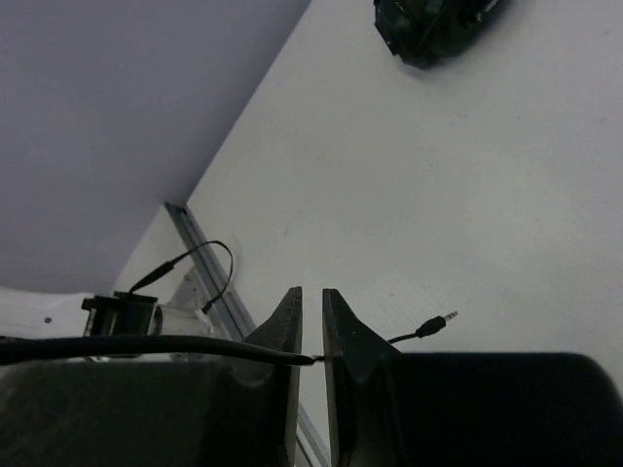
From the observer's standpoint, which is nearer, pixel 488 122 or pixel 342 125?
pixel 488 122

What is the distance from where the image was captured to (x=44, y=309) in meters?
0.408

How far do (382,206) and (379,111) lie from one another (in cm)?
12.4

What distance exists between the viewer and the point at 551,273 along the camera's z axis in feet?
0.980

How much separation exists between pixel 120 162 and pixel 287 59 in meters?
0.332

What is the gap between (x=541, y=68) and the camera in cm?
34.6

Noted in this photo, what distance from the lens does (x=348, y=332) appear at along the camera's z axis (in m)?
0.097

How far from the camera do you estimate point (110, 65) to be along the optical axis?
1.844ft

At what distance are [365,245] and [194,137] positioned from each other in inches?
16.88

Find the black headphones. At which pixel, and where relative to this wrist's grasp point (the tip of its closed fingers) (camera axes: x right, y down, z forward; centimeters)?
(433, 24), offset (11.4, -22.6, 21.4)

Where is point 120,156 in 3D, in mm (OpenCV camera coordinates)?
(-332, -136, 645)

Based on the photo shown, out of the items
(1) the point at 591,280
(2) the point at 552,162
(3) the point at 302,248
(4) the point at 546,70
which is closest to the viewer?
(1) the point at 591,280

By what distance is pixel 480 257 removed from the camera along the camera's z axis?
13.31 inches

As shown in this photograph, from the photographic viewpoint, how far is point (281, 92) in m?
0.600

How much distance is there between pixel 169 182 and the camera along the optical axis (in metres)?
0.719

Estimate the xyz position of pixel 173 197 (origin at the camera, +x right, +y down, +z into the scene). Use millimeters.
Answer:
(-277, -74, 741)

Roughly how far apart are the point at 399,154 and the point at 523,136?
12.5 centimetres

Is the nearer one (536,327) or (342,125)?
(536,327)

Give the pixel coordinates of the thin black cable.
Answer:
[146,346]
